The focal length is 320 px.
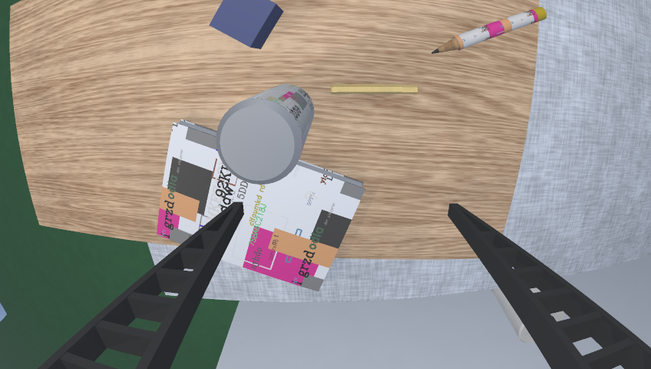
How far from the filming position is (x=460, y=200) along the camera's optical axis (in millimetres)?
339

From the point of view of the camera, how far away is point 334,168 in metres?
0.329

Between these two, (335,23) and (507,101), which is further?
(507,101)

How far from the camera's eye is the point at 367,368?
57.0 centimetres

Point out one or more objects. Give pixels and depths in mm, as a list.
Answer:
- book (275,217): 330 mm
- marker (493,30): 258 mm
- can (266,134): 181 mm
- cube (247,20): 238 mm

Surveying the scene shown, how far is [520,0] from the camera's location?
0.837 ft

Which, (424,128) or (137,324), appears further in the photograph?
(137,324)

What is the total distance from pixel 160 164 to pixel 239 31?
0.588 ft

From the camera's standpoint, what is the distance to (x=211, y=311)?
1355 millimetres

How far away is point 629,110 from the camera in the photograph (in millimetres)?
287

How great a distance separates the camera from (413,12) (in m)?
0.269

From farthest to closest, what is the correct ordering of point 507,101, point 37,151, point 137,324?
1. point 137,324
2. point 37,151
3. point 507,101

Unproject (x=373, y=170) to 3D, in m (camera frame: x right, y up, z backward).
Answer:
(0.049, 0.015, -0.328)

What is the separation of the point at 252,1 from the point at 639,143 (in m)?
0.525

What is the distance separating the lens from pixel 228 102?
1.002ft

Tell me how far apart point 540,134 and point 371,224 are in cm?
22.3

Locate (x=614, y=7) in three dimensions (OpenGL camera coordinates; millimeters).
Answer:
(361, 221, -241)

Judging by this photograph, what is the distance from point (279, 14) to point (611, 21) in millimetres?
398
